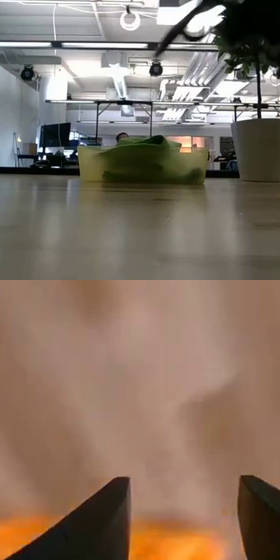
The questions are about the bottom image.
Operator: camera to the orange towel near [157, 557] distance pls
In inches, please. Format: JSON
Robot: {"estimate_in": 10.0}
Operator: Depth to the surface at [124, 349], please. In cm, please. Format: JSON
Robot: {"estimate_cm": 19.3}
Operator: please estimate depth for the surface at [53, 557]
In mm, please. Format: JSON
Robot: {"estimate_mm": 62}
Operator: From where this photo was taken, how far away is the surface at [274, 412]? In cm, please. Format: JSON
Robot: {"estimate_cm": 22.5}
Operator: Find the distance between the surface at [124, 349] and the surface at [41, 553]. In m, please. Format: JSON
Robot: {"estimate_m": 0.142}
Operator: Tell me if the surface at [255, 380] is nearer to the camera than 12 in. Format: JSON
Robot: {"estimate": true}
